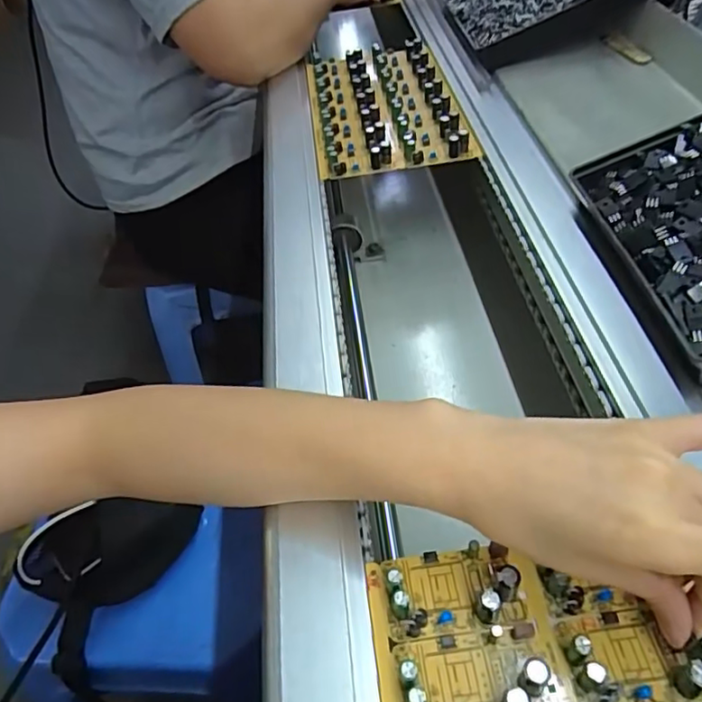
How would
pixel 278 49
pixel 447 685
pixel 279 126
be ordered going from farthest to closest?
pixel 279 126
pixel 278 49
pixel 447 685

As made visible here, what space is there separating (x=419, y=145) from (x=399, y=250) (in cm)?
11.3

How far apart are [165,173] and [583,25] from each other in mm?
519

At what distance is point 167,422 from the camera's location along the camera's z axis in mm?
301

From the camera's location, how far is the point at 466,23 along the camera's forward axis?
0.636 metres

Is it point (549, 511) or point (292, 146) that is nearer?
point (549, 511)

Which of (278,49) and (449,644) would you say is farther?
(278,49)

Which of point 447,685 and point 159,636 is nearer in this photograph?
point 447,685

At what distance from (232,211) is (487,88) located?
1.181 feet

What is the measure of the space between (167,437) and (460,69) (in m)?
0.500

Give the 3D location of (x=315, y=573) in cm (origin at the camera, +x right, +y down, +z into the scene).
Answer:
(-1.7, 10.6, 27.7)

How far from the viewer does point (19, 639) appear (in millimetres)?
546

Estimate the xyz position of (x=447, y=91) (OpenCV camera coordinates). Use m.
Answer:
(0.096, -0.259, 0.582)

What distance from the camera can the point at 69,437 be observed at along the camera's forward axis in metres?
0.297

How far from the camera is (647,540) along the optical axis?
19.2cm

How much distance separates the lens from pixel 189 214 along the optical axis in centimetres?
79.5

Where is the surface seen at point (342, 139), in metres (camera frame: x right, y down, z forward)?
(-0.008, -0.205, 0.563)

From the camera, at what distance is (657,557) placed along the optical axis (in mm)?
192

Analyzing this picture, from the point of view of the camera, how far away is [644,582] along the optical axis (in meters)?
0.223

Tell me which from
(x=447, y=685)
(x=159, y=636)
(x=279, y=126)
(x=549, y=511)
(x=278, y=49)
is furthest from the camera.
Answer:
(x=279, y=126)

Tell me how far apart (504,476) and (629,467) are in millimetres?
44

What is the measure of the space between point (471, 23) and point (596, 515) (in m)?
0.597

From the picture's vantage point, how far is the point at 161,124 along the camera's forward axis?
74.9 centimetres
